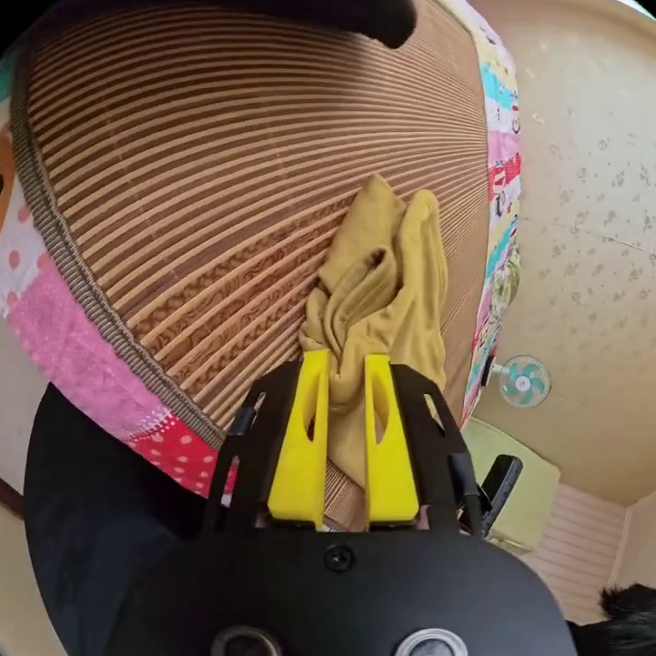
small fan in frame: YES
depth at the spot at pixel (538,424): 176 cm
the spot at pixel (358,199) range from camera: 25 cm
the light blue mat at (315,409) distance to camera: not in the image
